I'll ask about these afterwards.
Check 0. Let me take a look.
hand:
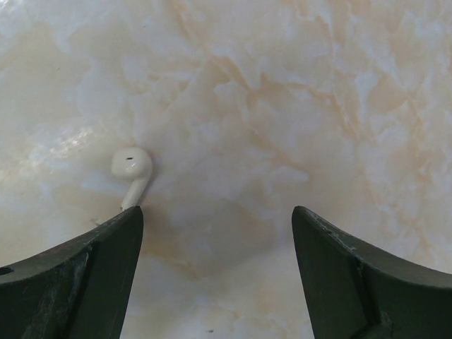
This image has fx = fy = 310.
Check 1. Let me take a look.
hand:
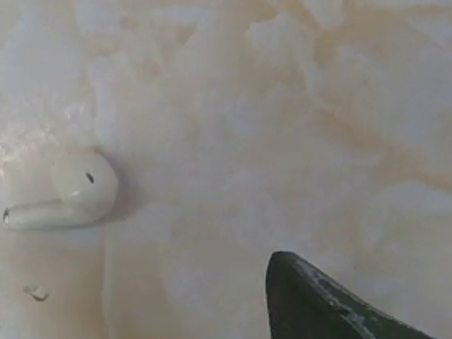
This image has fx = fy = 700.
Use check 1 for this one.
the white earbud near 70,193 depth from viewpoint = 0.181 m
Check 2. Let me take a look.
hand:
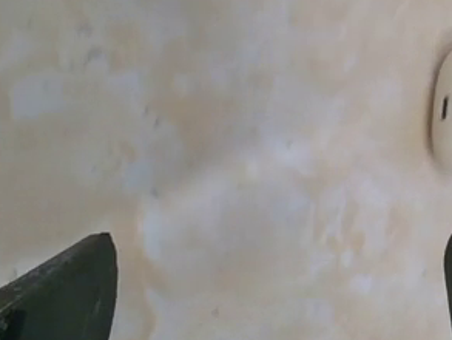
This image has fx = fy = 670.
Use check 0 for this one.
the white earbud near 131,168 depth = 0.149 m
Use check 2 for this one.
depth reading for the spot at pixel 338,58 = 0.235 m
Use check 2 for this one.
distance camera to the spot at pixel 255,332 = 0.240 m
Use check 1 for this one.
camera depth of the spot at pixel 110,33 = 0.178 m
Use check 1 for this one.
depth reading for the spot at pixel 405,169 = 0.186 m
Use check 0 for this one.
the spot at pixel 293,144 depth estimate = 0.167 m
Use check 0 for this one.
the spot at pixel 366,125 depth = 0.176 m
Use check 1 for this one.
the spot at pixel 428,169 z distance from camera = 0.186 m
